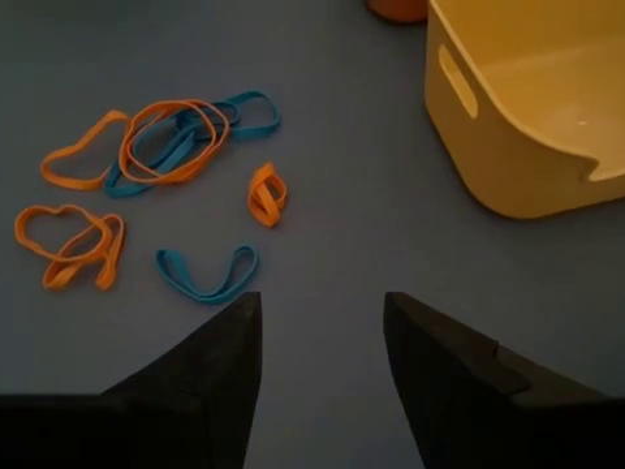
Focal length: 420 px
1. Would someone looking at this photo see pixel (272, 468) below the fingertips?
Yes.
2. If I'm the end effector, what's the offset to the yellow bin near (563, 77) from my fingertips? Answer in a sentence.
The move that takes the tool tip to the yellow bin, in its own frame, is 173 millimetres to the right, 57 millimetres up and 205 millimetres forward.
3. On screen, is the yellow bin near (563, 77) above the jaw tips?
Yes.
